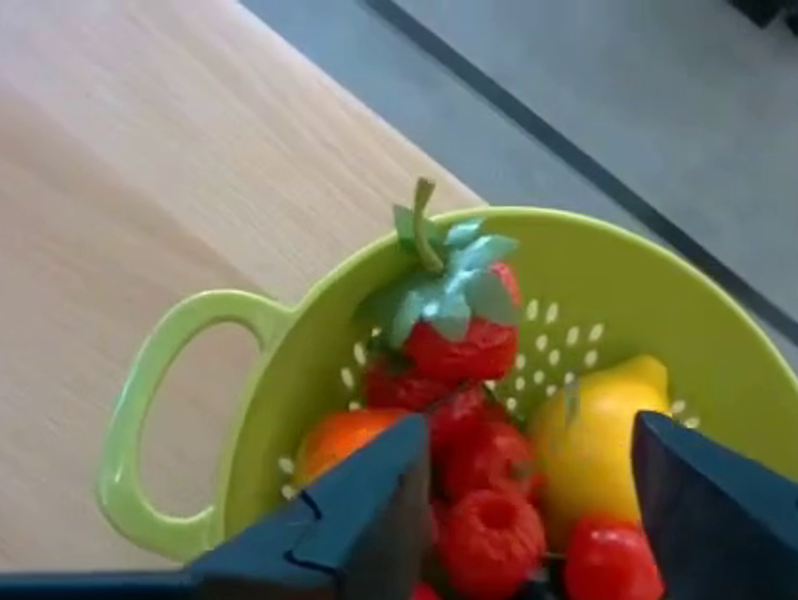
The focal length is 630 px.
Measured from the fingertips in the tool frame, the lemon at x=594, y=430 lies 2 centimeters right, 3 centimeters down and 6 centimeters forward.
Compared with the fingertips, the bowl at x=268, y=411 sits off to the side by 6 centimeters left.
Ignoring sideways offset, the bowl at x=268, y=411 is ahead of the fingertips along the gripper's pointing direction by 2 centimeters.
